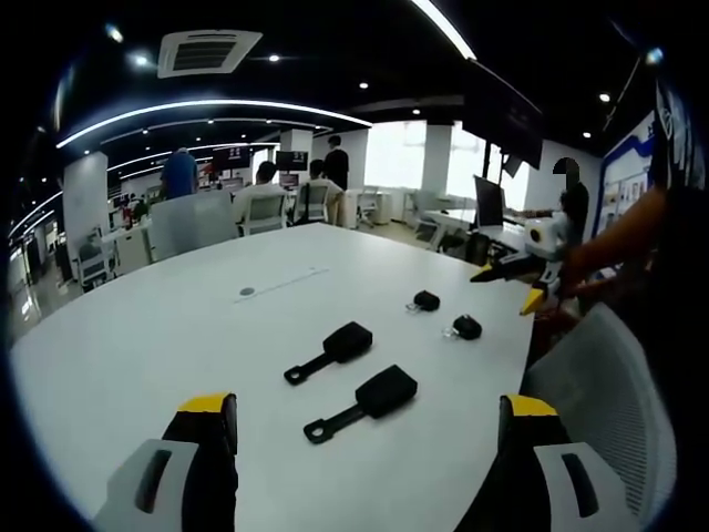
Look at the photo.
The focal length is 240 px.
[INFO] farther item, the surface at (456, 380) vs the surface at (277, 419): the surface at (456, 380)
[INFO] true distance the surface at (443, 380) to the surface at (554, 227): 30 cm
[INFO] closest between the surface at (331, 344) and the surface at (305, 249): the surface at (331, 344)
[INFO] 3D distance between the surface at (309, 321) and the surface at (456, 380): 29 cm
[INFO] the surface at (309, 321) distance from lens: 44 cm
